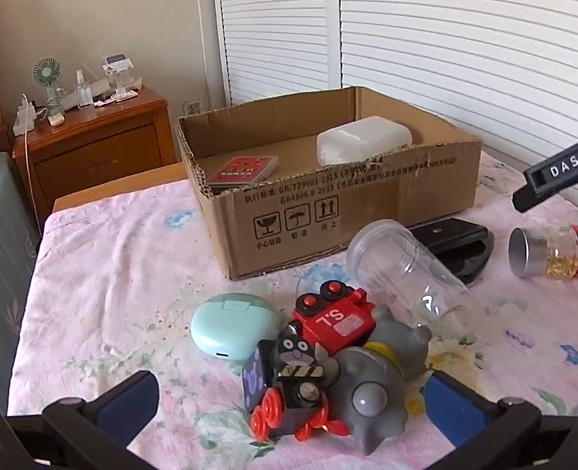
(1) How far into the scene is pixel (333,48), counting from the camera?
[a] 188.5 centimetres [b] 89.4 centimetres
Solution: b
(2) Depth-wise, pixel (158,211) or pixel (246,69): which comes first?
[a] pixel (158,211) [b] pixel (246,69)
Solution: a
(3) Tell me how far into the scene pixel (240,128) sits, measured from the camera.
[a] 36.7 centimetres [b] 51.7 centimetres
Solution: b
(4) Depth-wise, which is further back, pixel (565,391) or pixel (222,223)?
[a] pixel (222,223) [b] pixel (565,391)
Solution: a
